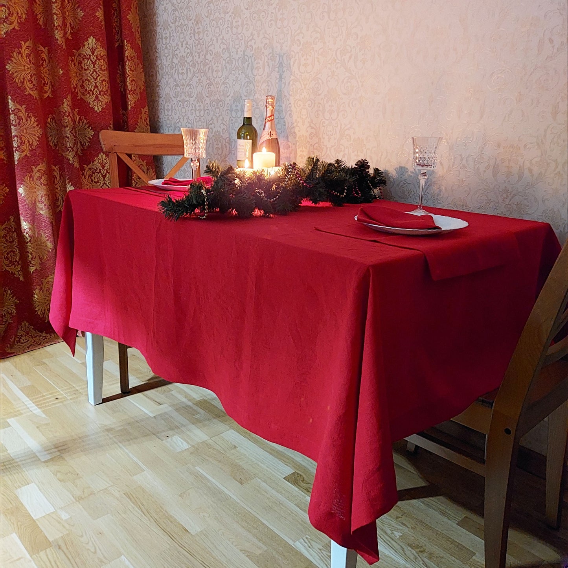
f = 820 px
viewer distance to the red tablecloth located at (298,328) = 193cm.
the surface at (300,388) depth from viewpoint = 194cm.
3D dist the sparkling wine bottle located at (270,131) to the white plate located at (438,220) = 99cm.
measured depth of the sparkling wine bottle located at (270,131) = 299cm.
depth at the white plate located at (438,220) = 220cm.
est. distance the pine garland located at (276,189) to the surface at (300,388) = 64cm.
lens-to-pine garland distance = 232cm.
